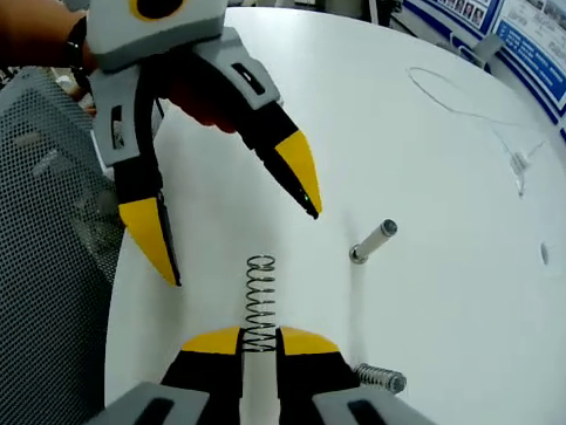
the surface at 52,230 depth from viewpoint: 0.136 meters
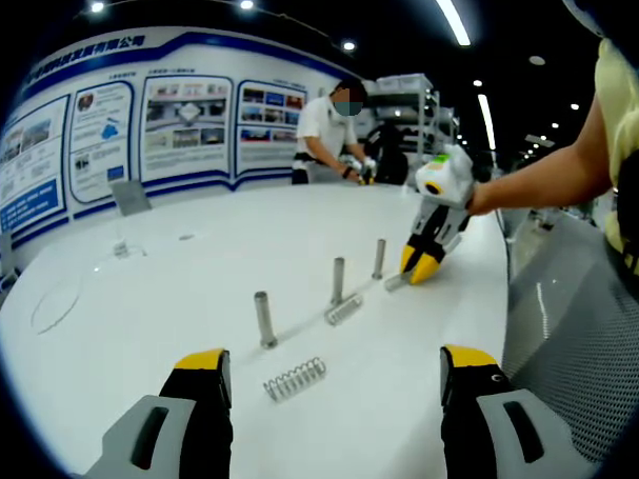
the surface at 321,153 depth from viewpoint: 1.296 meters
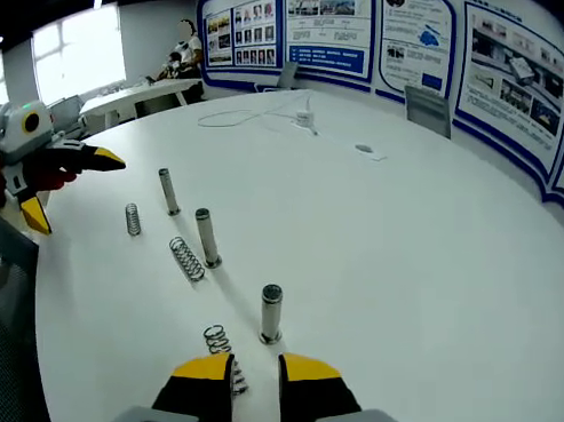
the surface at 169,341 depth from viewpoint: 0.147 meters
